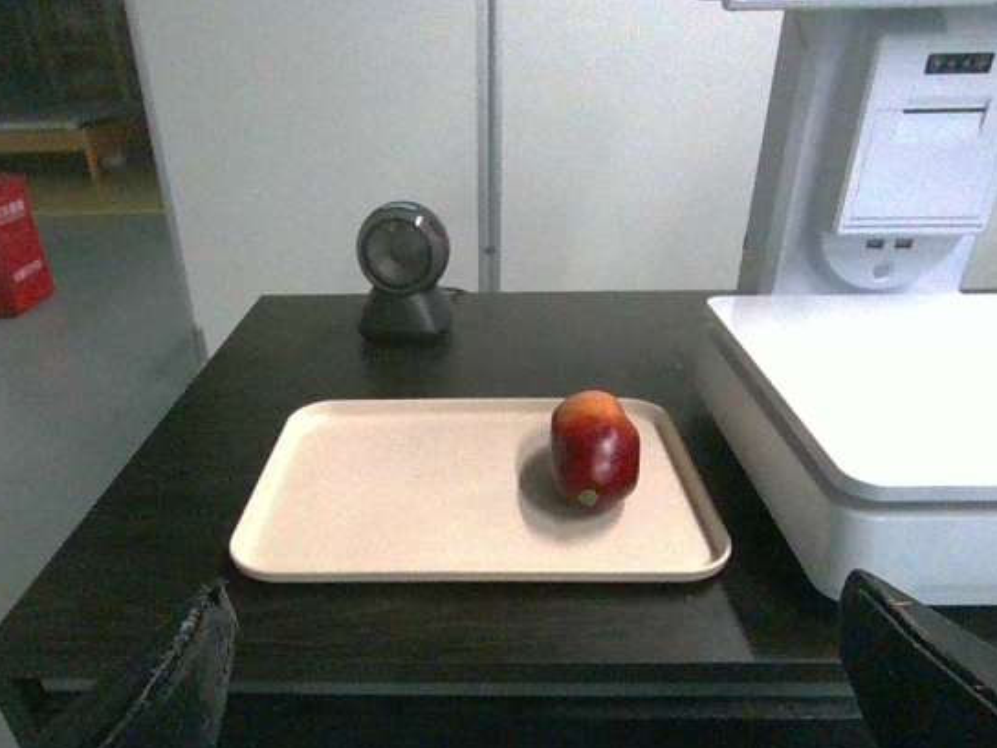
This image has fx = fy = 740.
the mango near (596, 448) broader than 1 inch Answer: yes
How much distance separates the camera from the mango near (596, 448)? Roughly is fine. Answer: 18 inches
